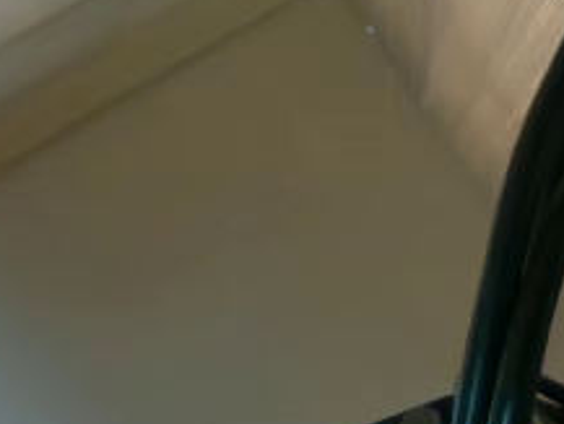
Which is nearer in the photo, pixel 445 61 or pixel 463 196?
pixel 445 61

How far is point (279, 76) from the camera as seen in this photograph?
87.8 centimetres

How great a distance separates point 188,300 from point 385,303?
0.191 meters

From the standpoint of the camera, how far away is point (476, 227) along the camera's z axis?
83.8 centimetres

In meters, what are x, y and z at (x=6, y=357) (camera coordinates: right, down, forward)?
(-0.251, 0.135, 0.890)

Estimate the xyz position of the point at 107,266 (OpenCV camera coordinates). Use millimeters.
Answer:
(-161, 50, 883)

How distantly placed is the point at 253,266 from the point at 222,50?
0.222 m

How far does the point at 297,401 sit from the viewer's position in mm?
846

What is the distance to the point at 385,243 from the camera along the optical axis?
2.783ft

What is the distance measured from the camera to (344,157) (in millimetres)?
861

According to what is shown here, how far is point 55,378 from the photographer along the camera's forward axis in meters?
0.881

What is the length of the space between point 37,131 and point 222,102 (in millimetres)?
181

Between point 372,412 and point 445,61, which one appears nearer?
point 445,61

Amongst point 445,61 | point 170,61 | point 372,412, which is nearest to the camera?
point 445,61

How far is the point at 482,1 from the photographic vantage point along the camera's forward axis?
1.664ft

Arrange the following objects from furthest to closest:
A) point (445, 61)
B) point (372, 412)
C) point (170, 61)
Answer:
point (170, 61), point (372, 412), point (445, 61)

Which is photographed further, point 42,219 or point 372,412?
point 42,219

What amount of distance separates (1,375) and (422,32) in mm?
519

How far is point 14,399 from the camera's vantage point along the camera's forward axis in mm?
886

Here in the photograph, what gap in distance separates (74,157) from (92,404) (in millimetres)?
238

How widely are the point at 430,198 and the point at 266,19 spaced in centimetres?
25.2

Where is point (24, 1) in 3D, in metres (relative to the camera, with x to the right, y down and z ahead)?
(-0.236, -0.201, 0.855)

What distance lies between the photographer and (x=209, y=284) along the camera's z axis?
86.7 cm
